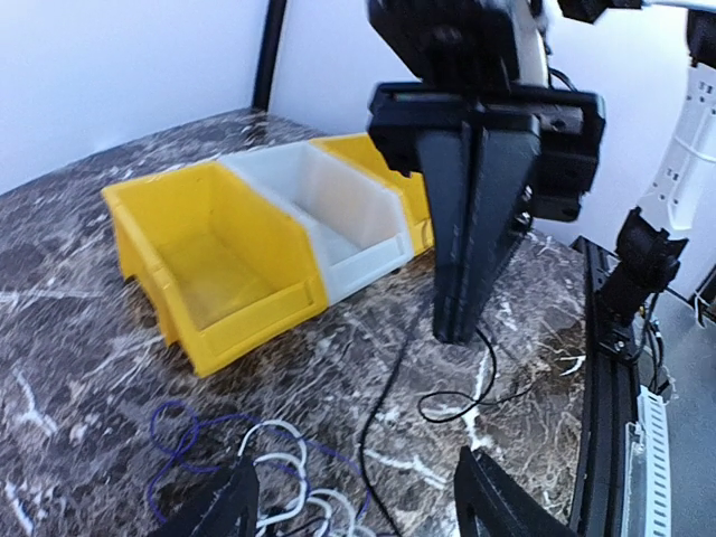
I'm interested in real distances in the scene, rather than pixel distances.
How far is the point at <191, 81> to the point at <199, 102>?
Close to 0.053 meters.

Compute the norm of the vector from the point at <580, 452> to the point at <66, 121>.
Best guess: 0.741 meters.

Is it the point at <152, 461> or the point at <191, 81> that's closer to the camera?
the point at <152, 461>

